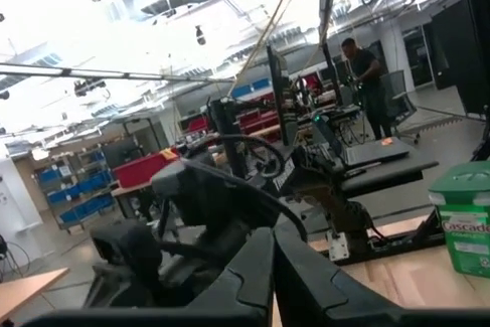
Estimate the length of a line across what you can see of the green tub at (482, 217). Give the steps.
Actual size ≈ 22.9 cm
Edge pixels: (474, 162), (485, 277)
Size in the image = √((485 − 474)² + (277 − 162)²) = 116 px
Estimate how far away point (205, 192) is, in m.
0.322
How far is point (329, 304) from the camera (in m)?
0.060
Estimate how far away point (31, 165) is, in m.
4.935
